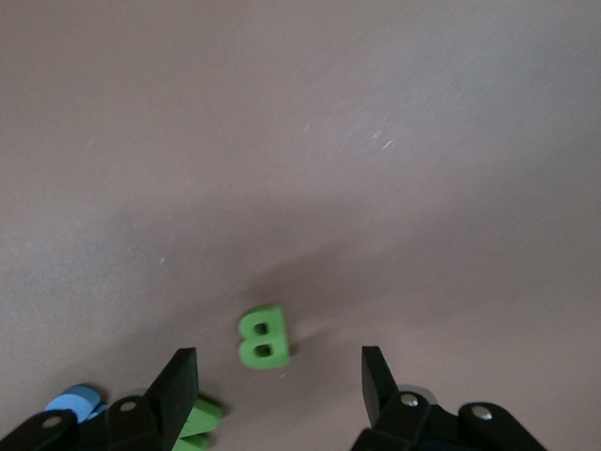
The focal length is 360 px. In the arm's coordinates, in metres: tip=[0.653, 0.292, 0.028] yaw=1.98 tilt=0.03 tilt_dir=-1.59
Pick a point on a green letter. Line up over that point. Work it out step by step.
Green letter: at (264, 349)
Going straight down, the gripper lands at: (282, 338)
Error right in the image: about -0.009 m
Error up in the image: about -0.009 m
Image right, in the arm's axes = (cos(yaw), sin(yaw)) = (cos(1.98), sin(1.98)) = (-0.398, 0.917)
Image up, in the arm's axes = (-sin(yaw), cos(yaw)) = (-0.917, -0.398)
Move = error right * image right + error up * image up = -0.009 * (-0.398, 0.917) + (-0.009) * (-0.917, -0.398) = (0.012, -0.005) m
Goal = tip + move = (0.653, 0.292) + (0.012, -0.005) = (0.665, 0.287) m
Length of the move = sqrt(0.012^2 + (-0.005)^2) = 0.013 m
Lined up before the move (within 0.02 m)? 0.013 < 0.02, so yes
